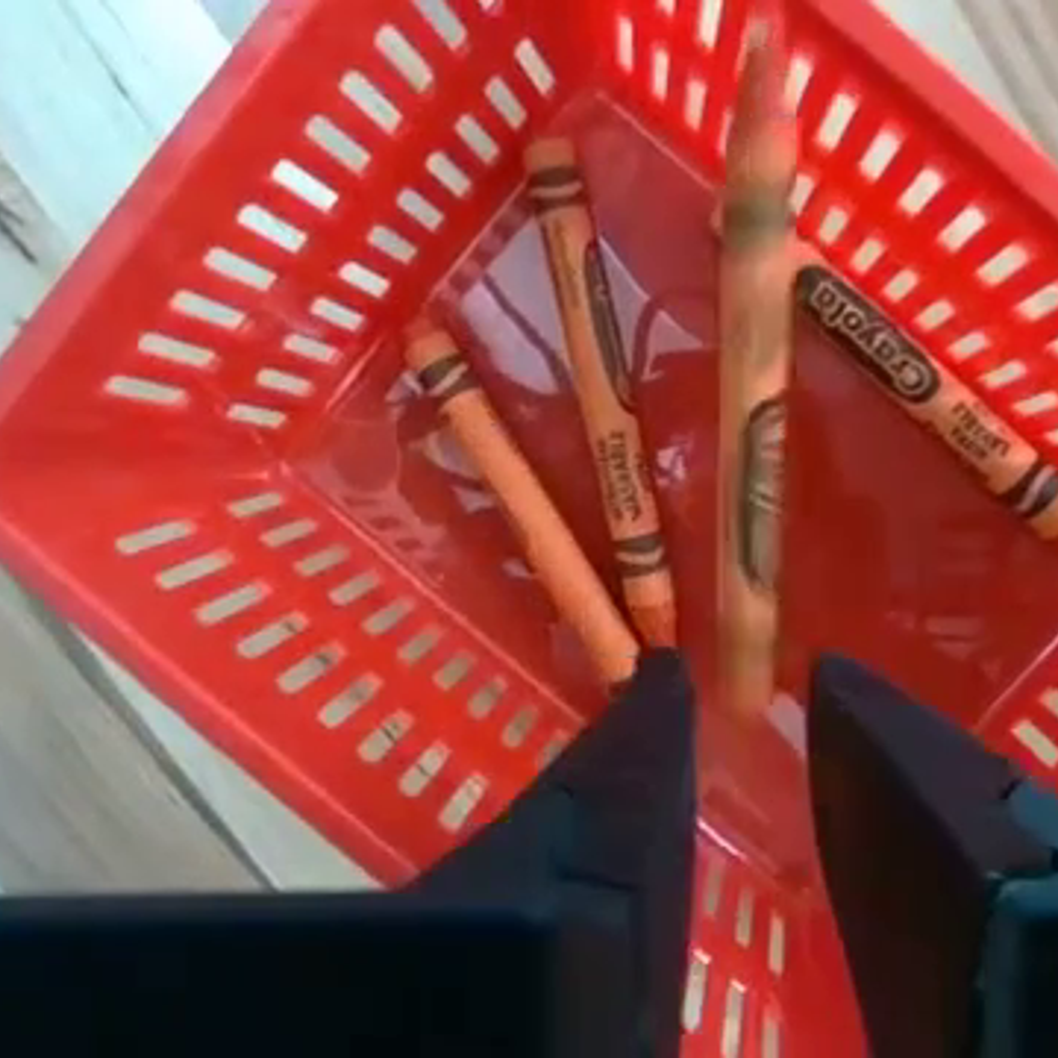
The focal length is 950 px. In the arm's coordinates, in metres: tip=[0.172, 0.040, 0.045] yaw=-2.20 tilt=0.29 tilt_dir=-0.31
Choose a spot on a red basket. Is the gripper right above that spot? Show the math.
Red basket: pixel (201, 468)
Where the gripper would land: (766, 607)
Offset right in the image ≈ -0.086 m
Offset up in the image ≈ 0.024 m
Image right, in the arm's axes = (cos(yaw), sin(yaw)) = (cos(-2.20), sin(-2.20)) = (-0.589, -0.808)
Image up, in the arm's axes = (-sin(yaw), cos(yaw)) = (0.808, -0.589)
Move = offset right × image right + offset up × image up = -0.086 × (-0.589, -0.808) + 0.024 × (0.808, -0.589) = (0.070, 0.055) m
Target = tip + move = (0.172, 0.040) + (0.070, 0.055) = (0.242, 0.095) m
Length of the move = √(0.070² + 0.055²) = 0.089 m
Lined up (within 0.02 m)? 0.089 ≥ 0.02, so no
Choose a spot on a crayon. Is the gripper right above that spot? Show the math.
Crayon: pixel (553, 177)
Where the gripper would land: (766, 607)
Offset right in the image ≈ -0.035 m
Offset up in the image ≈ 0.071 m
Image right, in the arm's axes = (cos(yaw), sin(yaw)) = (cos(-2.20), sin(-2.20)) = (-0.589, -0.808)
Image up, in the arm's axes = (-sin(yaw), cos(yaw)) = (0.808, -0.589)
Move = offset right × image right + offset up × image up = -0.035 × (-0.589, -0.808) + 0.071 × (0.808, -0.589) = (0.078, -0.014) m
Target = tip + move = (0.172, 0.040) + (0.078, -0.014) = (0.250, 0.026) m
Length of the move = √(0.078² + (-0.014)²) = 0.079 m
Lined up (within 0.02 m)? 0.079 ≥ 0.02, so no
